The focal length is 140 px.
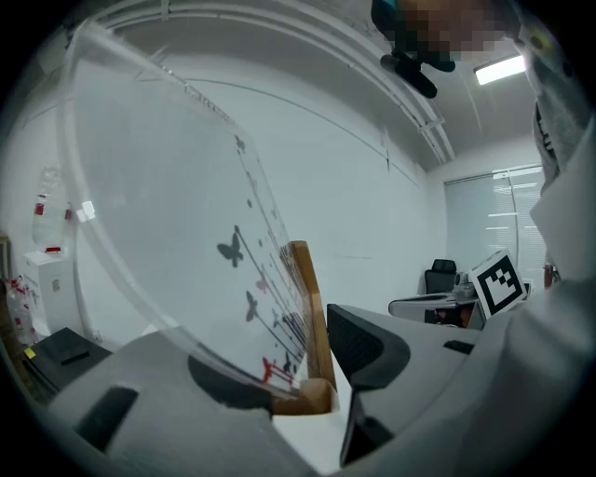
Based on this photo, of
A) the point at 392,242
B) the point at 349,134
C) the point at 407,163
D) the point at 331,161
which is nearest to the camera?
the point at 331,161

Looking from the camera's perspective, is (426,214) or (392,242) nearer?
(392,242)

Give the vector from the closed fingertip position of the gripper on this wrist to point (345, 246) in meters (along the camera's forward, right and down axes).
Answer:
(0.872, 0.340, 0.011)

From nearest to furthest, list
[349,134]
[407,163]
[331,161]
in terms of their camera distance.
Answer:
[331,161]
[349,134]
[407,163]

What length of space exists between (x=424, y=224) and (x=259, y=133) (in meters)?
2.371

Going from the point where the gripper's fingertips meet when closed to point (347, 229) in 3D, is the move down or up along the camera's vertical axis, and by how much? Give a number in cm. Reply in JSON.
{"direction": "up", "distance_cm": 11.1}

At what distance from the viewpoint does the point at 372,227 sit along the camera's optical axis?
1122 mm

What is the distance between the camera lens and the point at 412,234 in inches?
57.98

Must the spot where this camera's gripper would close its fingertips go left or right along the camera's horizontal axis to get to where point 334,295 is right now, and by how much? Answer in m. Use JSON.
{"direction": "right", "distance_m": 0.254}

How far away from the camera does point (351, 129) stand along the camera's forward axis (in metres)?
1.094

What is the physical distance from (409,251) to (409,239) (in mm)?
135

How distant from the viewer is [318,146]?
3.017 feet

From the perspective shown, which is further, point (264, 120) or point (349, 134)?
point (349, 134)

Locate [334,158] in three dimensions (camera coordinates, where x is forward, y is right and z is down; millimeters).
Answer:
(976, 284, -603)

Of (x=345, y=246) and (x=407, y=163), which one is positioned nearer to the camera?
(x=345, y=246)

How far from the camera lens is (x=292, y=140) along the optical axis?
83.3cm

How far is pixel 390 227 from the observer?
1.246 meters

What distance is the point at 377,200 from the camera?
3.835 ft

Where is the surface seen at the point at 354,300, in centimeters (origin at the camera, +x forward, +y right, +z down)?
(101.7, 44.9, 50.0)

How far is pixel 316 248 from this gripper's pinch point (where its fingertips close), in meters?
0.775

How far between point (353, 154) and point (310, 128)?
43.4cm

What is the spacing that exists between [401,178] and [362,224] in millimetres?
1051

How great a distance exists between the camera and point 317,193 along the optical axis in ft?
2.935

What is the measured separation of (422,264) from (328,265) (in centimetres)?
177.6

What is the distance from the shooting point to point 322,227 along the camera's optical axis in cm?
90.3

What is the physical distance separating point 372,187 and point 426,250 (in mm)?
1589

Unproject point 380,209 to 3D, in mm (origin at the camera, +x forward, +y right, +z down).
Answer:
(1181, 766, -264)
